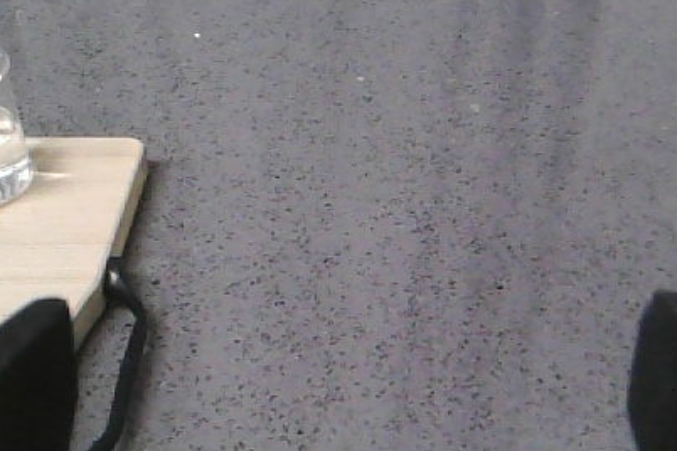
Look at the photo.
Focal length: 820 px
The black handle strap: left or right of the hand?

Pretty sure it's left.

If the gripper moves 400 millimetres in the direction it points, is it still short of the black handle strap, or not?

no

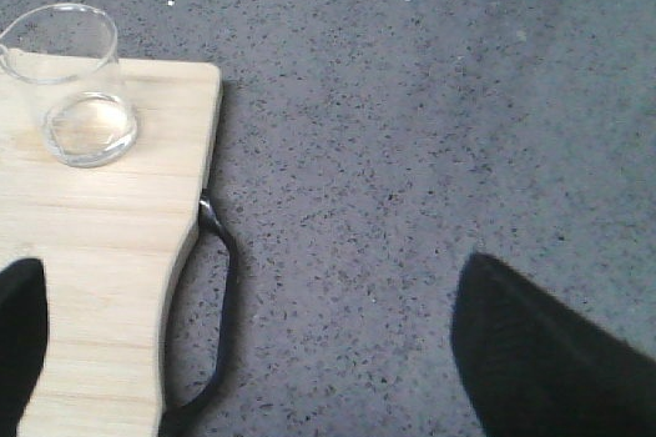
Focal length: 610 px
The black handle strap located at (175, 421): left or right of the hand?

Pretty sure it's left.

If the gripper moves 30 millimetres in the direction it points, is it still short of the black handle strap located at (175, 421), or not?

yes

